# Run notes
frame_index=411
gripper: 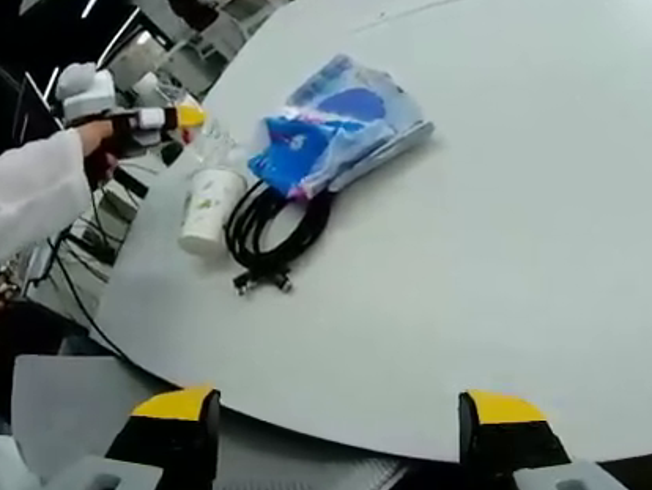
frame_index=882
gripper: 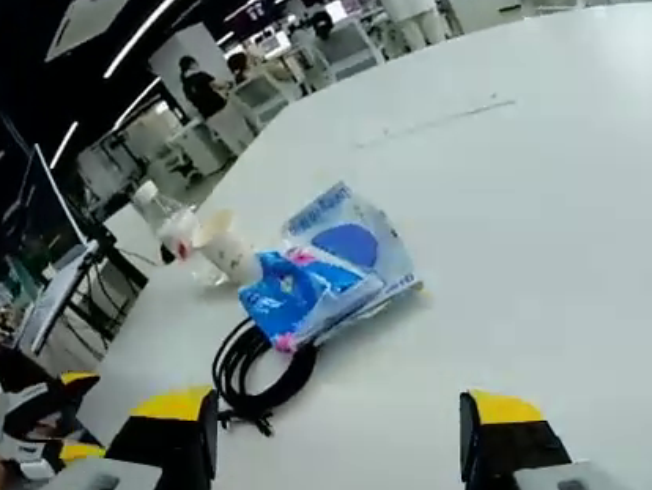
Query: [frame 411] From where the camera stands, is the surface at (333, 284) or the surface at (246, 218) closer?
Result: Measured from the camera, the closer of the surface at (333, 284) and the surface at (246, 218) is the surface at (333, 284).
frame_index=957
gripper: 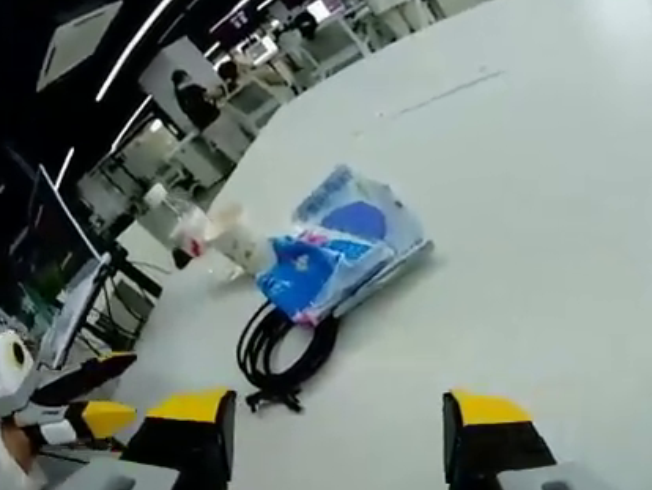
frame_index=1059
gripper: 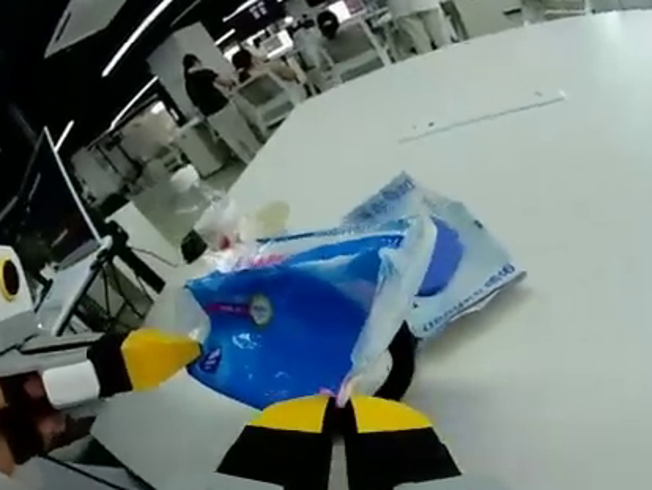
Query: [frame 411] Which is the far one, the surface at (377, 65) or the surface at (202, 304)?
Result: Out of the surface at (377, 65) and the surface at (202, 304), the one further from the camera is the surface at (377, 65).
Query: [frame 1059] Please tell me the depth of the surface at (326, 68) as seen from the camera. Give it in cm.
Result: Judging by eye, the surface at (326, 68) is 251.7 cm from the camera.
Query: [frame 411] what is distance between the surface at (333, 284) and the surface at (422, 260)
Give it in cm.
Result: The distance of the surface at (333, 284) from the surface at (422, 260) is about 7.0 cm.
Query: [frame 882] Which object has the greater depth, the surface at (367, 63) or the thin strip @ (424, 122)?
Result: Comparing the surface at (367, 63) with the thin strip @ (424, 122), the object at greater depth is the surface at (367, 63).
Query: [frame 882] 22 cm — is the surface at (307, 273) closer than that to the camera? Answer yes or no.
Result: no
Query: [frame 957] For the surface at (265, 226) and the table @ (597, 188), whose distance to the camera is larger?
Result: Of the surface at (265, 226) and the table @ (597, 188), the one with the larger depth is the surface at (265, 226).
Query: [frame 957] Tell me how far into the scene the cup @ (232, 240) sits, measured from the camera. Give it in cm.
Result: Judging by eye, the cup @ (232, 240) is 40.0 cm from the camera.
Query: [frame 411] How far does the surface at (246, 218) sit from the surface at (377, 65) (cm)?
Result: The surface at (377, 65) and the surface at (246, 218) are 25.7 cm apart.
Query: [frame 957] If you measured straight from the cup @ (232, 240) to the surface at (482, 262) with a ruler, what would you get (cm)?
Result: The distance of the cup @ (232, 240) from the surface at (482, 262) is about 28.8 cm.
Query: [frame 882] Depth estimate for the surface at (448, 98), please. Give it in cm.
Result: The camera is separated from the surface at (448, 98) by 52.5 cm.
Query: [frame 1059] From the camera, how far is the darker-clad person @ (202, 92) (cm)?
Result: From the lens, the darker-clad person @ (202, 92) is about 301.0 cm away.
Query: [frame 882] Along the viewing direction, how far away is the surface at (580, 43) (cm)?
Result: Looking through the camera, the surface at (580, 43) is about 43.2 cm away.
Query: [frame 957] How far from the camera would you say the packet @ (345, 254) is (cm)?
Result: The distance between the lens and the packet @ (345, 254) is 29.5 cm.
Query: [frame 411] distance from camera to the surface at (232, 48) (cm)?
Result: The distance from the camera to the surface at (232, 48) is 297.1 cm.
